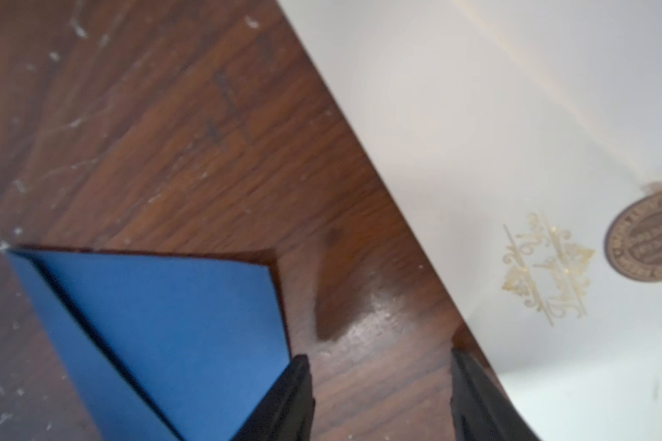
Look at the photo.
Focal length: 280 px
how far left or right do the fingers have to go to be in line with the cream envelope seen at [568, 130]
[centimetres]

Approximately 5.3 centimetres to the right.

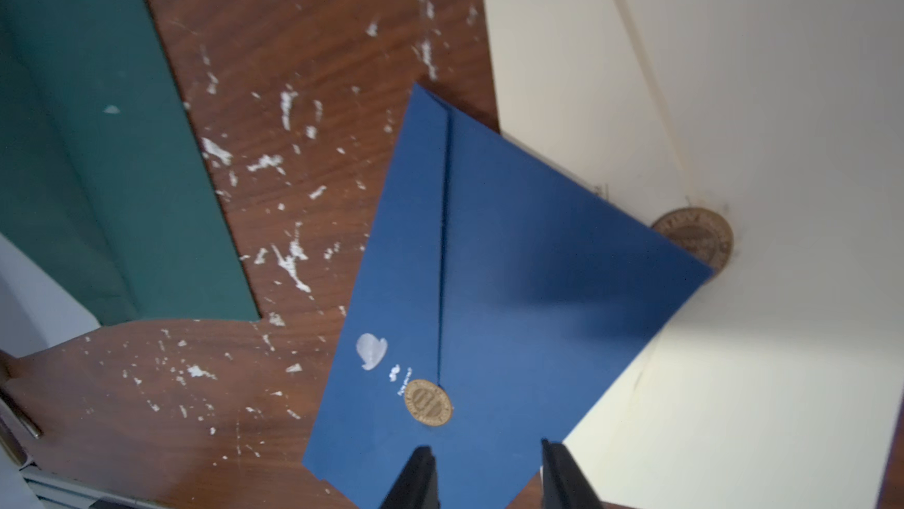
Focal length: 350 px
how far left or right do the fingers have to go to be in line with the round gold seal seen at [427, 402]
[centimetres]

Approximately 2.1 centimetres to the left.

